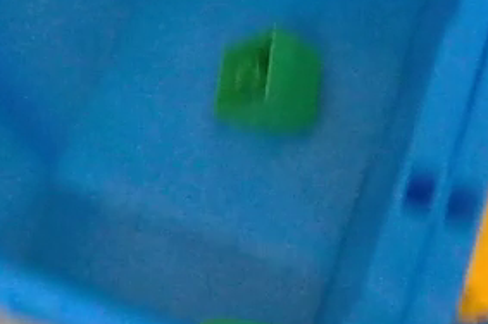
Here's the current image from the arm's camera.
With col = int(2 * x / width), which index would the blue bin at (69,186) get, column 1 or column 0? Column 0
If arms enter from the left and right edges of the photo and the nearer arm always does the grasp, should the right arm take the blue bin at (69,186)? No
